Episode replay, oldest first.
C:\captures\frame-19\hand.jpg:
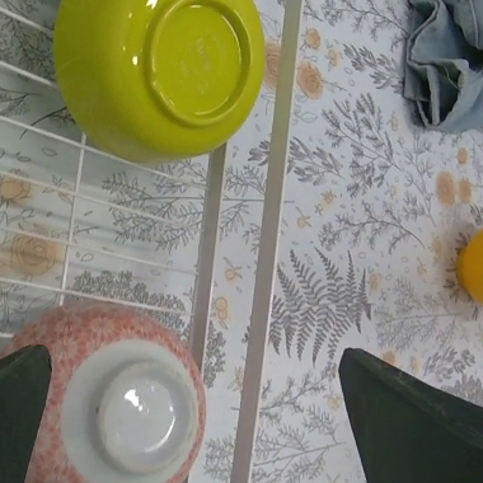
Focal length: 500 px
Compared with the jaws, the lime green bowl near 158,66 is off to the left.
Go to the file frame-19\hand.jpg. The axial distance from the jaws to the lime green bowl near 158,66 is 14 centimetres.
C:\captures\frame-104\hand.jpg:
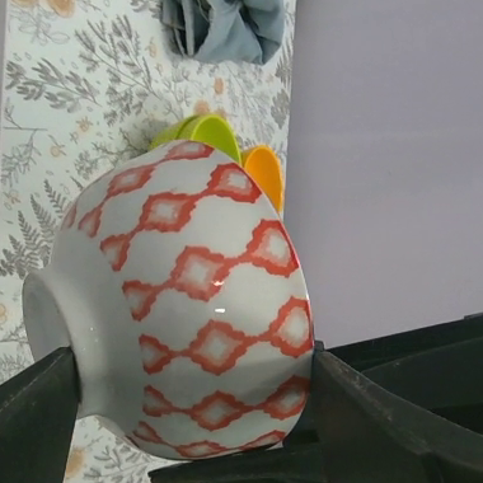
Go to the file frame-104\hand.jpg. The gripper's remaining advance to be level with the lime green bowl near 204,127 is 37 centimetres.
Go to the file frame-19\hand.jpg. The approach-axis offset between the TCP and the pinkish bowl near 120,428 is 1 centimetre.
